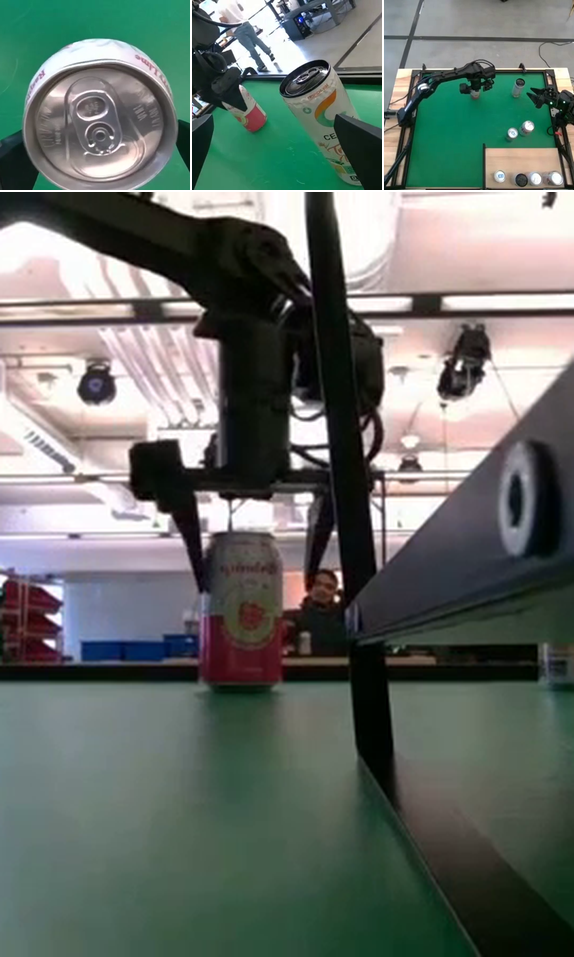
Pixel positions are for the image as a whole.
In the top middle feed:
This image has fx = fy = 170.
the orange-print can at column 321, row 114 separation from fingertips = 72 mm
